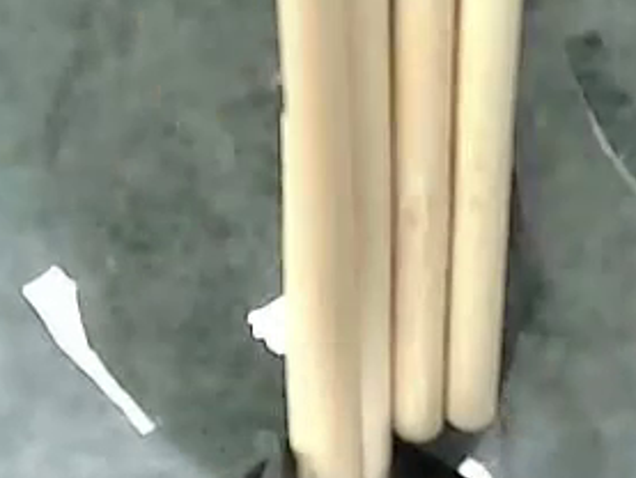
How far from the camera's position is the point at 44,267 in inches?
4.30

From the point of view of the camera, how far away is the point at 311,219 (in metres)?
0.100

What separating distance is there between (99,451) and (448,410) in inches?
1.58

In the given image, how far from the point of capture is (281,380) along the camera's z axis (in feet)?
0.377

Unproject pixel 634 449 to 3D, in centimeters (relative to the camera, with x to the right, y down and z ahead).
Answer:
(3.8, 2.5, 12.0)

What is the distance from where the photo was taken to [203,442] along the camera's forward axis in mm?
119

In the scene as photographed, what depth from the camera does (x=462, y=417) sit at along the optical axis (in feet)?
0.370

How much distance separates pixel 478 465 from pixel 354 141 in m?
0.045

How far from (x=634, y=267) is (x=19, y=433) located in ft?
0.232

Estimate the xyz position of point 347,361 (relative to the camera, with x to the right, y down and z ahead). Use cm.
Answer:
(0.3, 1.3, 10.6)

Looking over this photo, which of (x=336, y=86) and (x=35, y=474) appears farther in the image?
(x=35, y=474)

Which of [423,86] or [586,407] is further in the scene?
[586,407]

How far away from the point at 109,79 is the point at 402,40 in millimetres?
28

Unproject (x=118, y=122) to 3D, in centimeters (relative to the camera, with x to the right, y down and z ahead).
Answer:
(-1.9, -1.1, 10.3)

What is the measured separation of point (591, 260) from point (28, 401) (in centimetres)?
6.3

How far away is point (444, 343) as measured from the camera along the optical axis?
0.109 metres

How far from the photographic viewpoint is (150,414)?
0.117 metres

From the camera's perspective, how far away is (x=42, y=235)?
108 millimetres

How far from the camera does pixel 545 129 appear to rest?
103mm

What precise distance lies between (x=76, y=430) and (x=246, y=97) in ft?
0.144
